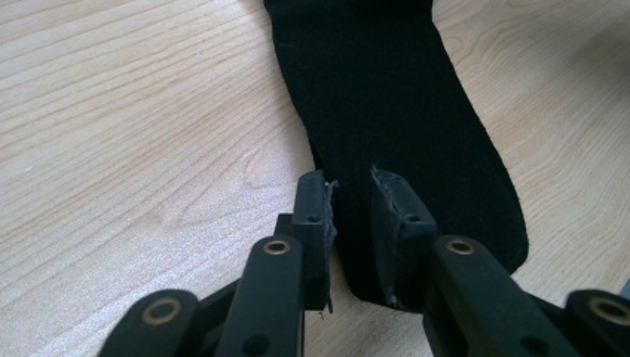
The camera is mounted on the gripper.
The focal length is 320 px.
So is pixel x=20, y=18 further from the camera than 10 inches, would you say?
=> no
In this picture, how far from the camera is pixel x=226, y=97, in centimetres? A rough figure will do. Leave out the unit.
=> 14
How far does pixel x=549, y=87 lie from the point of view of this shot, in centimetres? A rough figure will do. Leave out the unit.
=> 17
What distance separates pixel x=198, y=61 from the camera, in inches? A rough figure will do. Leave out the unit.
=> 6
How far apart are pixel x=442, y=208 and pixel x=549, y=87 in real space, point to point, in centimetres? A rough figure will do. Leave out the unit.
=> 12
